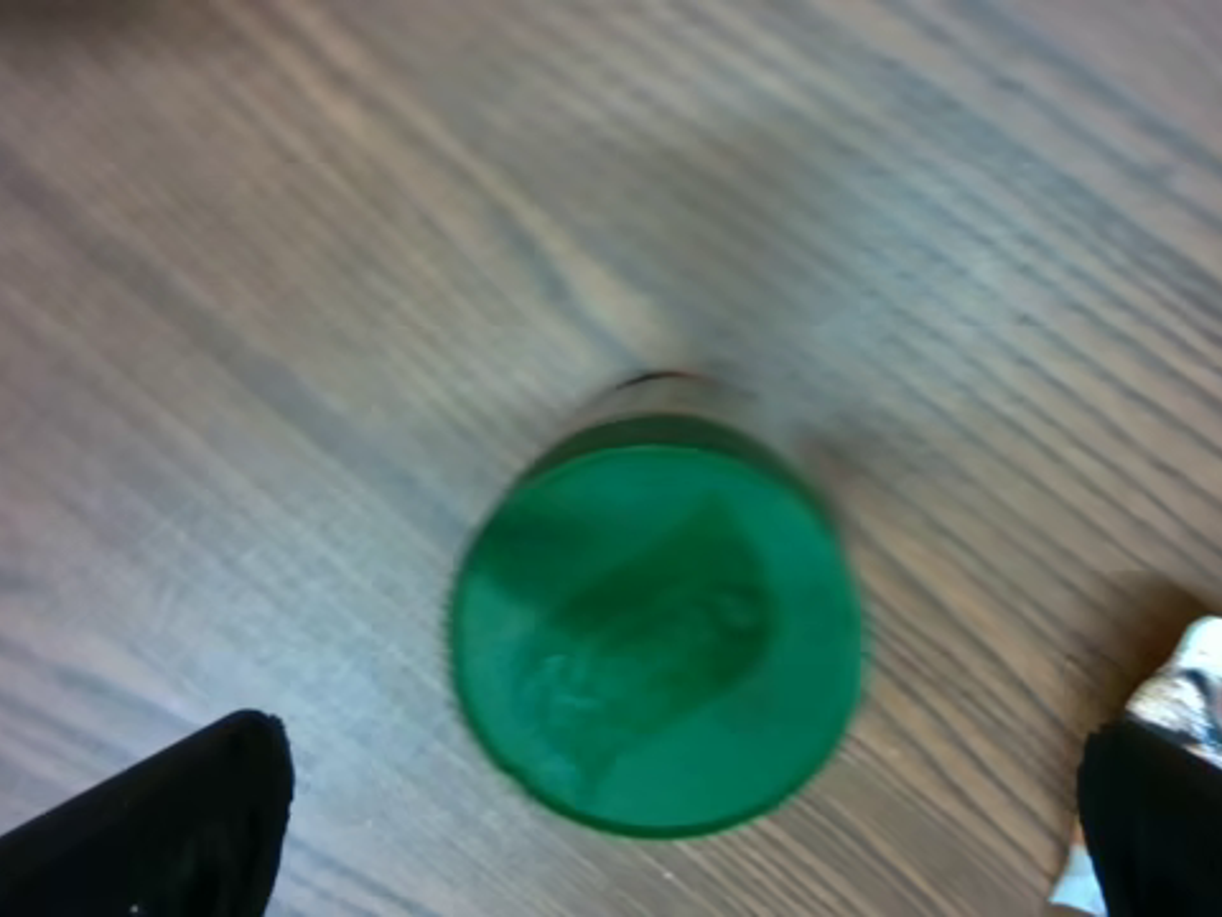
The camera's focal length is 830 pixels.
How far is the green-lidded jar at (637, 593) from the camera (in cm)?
12.6
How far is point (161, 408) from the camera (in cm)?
21.0
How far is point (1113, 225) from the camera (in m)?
0.19
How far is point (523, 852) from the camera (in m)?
0.23
